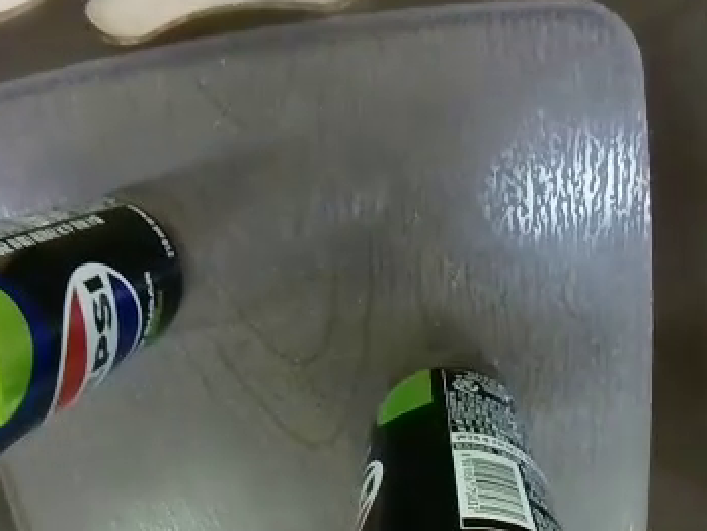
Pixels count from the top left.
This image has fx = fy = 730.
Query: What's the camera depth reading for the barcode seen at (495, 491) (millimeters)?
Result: 146 millimetres
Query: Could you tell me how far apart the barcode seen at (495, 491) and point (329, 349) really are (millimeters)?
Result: 100 millimetres
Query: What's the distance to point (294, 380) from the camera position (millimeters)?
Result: 241 millimetres
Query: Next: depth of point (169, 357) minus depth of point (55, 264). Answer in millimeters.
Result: 83 millimetres
